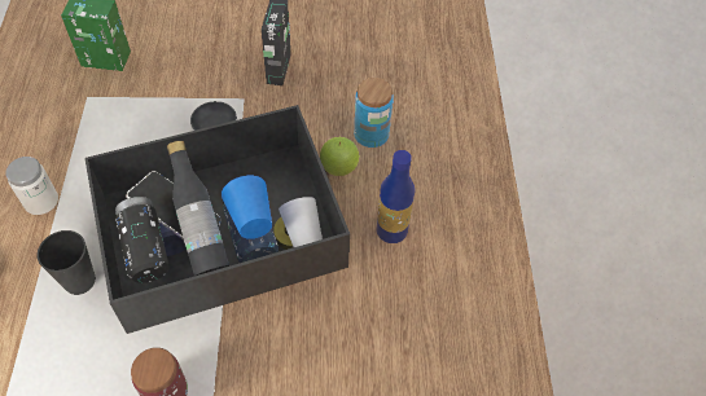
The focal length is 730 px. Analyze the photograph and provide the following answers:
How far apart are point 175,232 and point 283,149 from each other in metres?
0.309

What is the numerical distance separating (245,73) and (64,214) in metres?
0.484

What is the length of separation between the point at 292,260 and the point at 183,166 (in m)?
0.246

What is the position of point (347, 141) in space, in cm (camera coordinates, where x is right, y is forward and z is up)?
(-1.1, 140.8, 10.9)

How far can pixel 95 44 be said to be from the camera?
1.518 metres

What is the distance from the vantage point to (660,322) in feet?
6.473

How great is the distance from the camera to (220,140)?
1.382 meters

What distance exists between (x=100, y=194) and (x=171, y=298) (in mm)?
279

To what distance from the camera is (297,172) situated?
1.439 meters

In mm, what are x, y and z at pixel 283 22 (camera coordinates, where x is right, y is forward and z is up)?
(-143, 1467, 357)

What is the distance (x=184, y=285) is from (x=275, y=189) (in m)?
0.307

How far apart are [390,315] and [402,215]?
175 mm

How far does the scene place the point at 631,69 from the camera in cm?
248.2

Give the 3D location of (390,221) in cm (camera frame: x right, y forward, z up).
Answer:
(6.6, 130.2, -4.2)

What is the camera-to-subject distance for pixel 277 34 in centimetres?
144.1

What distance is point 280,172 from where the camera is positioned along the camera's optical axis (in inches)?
56.61

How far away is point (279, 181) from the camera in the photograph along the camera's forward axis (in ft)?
4.678

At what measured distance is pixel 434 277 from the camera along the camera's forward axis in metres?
1.329
